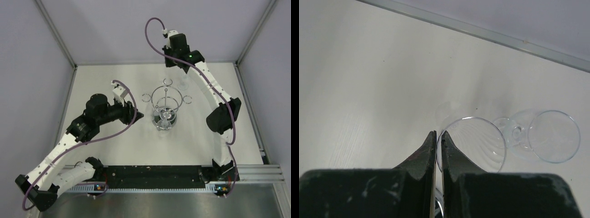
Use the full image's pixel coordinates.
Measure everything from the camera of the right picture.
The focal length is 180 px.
**Determine whether the point at (545,35) is positioned farther from the camera than the point at (582,13).**
Yes

**need distance the point at (545,35) to the point at (307,44)**
I get 21.9 inches.

**How far do you reckon the point at (327,97) is from the point at (518,96)?**
About 17.4 inches.

**What depth would a depth sensor at the camera report for the point at (316,87)?**
Roughly 16.4 inches.

**The point at (307,44) — depth?**
Approximately 16.8 inches.

**I need to know if the point at (518,96) is closer than 11 inches to the camera.**
No

